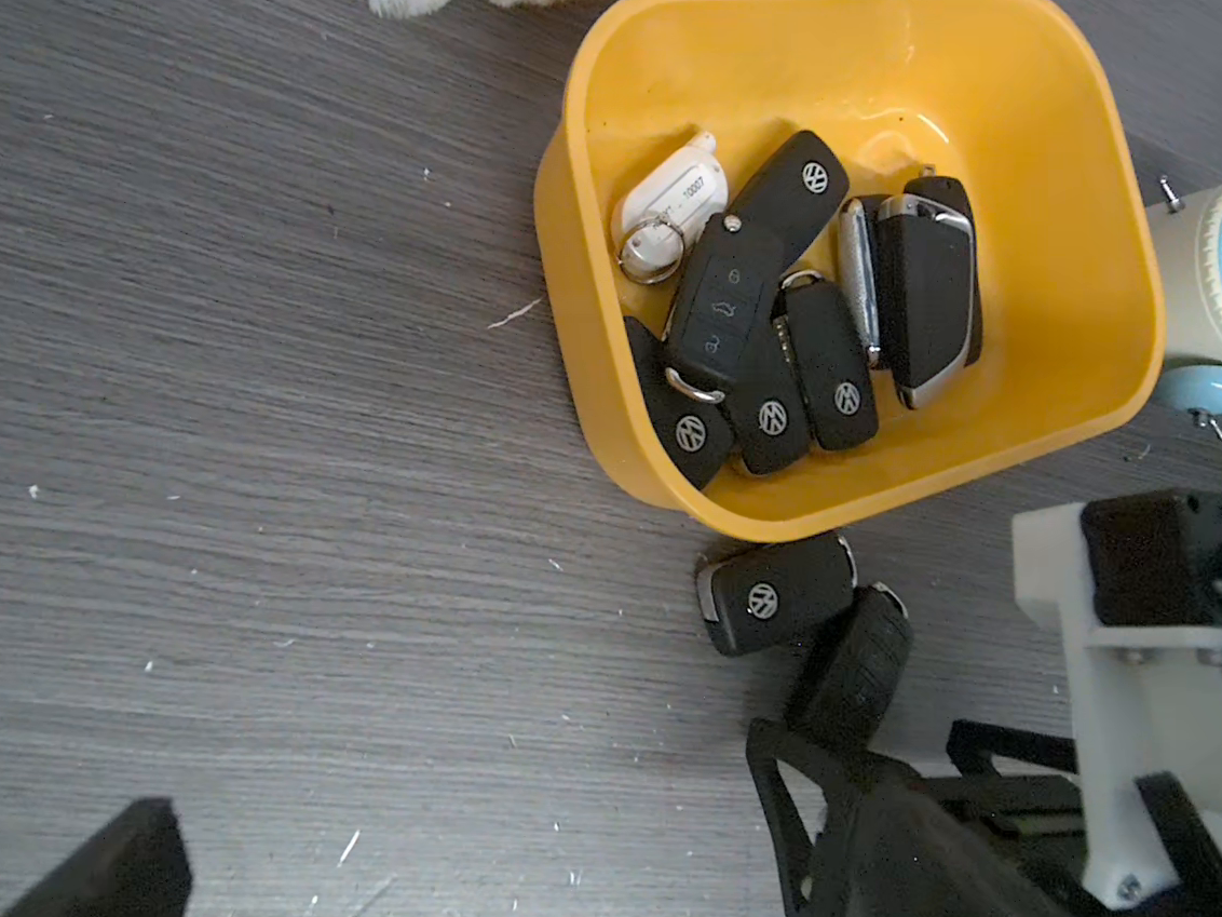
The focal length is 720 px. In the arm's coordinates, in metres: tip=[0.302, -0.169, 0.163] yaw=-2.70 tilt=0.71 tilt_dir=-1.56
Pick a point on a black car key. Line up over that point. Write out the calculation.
Black car key: pixel (772, 592)
Where the gripper would land: (353, 678)
Offset right in the image ≈ 0.150 m
Offset up in the image ≈ 0.024 m
Image right, in the arm's axes = (cos(yaw), sin(yaw)) = (cos(-2.70), sin(-2.70)) = (-0.904, -0.427)
Image up, in the arm's axes = (-sin(yaw), cos(yaw)) = (0.427, -0.904)
Move = offset right × image right + offset up × image up = 0.150 × (-0.904, -0.427) + 0.024 × (0.427, -0.904) = (-0.125, -0.086) m
Goal = tip + move = (0.302, -0.169) + (-0.125, -0.086) = (0.177, -0.255) m
Distance to move = √((-0.125)² + (-0.086)²) = 0.152 m
Already lined up (within 0.02 m)? 0.152 ≥ 0.02, so no
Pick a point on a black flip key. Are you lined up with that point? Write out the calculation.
Black flip key: pixel (765, 407)
Where the gripper would land: (353, 678)
Offset right in the image ≈ 0.147 m
Offset up in the image ≈ 0.089 m
Image right, in the arm's axes = (cos(yaw), sin(yaw)) = (cos(-2.70), sin(-2.70)) = (-0.904, -0.427)
Image up, in the arm's axes = (-sin(yaw), cos(yaw)) = (0.427, -0.904)
Move = offset right × image right + offset up × image up = 0.147 × (-0.904, -0.427) + 0.089 × (0.427, -0.904) = (-0.095, -0.143) m
Goal = tip + move = (0.302, -0.169) + (-0.095, -0.143) = (0.207, -0.312) m
Distance to move = √((-0.095)² + (-0.143)²) = 0.172 m
Lined up (within 0.02 m)? 0.172 ≥ 0.02, so no
